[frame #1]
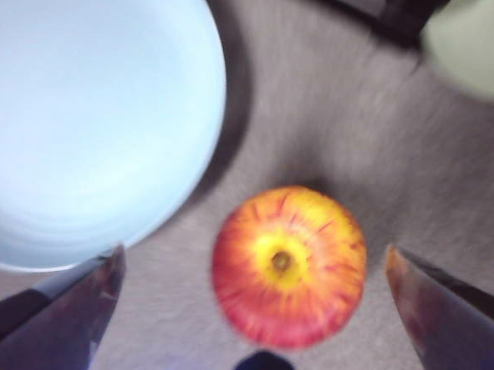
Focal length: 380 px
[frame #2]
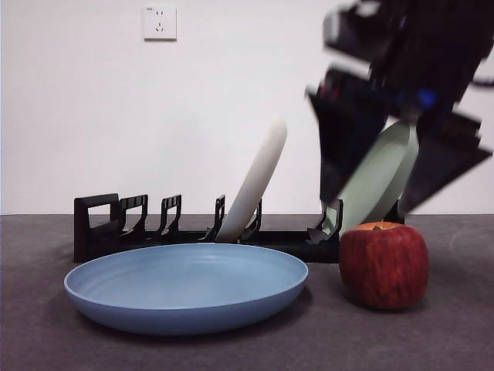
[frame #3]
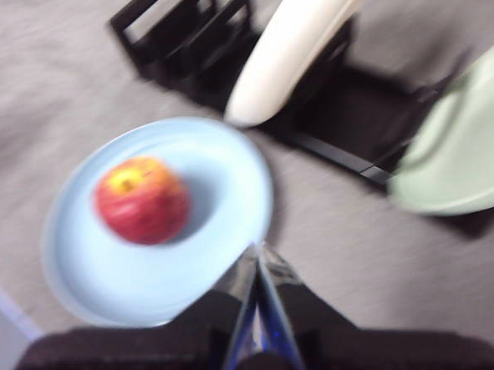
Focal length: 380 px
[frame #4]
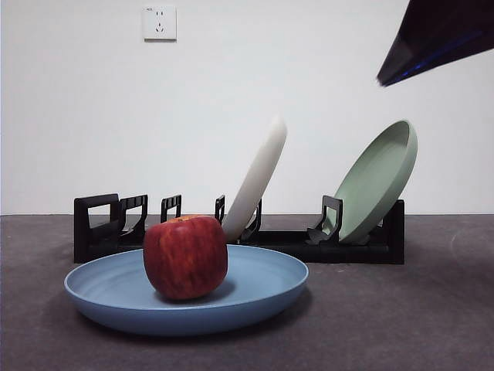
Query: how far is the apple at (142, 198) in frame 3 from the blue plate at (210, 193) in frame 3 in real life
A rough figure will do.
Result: Best guess: 84 millimeters.
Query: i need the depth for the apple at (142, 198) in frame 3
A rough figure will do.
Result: It's 289 millimeters away.
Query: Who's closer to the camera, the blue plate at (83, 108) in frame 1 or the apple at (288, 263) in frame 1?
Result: I'd say the apple.
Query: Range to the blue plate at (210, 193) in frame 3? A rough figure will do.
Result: 360 millimeters or so.
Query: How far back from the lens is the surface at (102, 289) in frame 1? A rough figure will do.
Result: I'd estimate 94 millimeters.
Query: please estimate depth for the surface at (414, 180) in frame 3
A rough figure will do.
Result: Estimated at 296 millimeters.
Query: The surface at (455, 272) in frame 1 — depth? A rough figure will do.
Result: The depth is 200 millimeters.
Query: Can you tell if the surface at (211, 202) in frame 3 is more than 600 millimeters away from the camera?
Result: no
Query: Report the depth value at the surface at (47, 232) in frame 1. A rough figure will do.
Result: Its depth is about 224 millimeters.
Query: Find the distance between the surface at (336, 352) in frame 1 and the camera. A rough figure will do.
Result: Approximately 207 millimeters.
